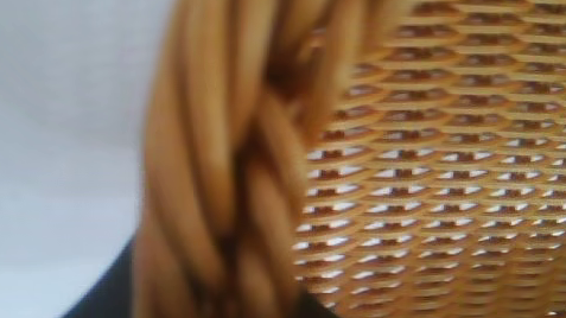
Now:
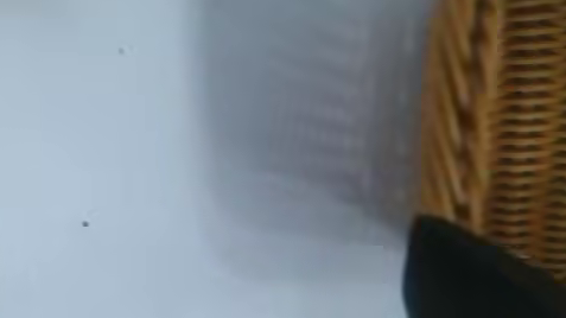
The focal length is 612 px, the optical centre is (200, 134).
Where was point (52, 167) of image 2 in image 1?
out of view
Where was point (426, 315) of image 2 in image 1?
on the gripper
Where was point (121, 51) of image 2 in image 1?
out of view
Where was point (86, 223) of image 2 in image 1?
out of view
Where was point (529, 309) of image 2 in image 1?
on the gripper
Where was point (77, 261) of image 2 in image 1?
out of view
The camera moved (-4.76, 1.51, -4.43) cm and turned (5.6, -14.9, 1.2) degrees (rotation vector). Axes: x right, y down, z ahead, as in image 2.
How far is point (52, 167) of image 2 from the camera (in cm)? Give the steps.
Match in image 1: out of view, so can't triangulate
Depth by eye ≈ 25.8 cm
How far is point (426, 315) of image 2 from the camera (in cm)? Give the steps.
Match in image 1: it moves with the camera, so can't triangulate
Depth by eye ≈ 11.6 cm
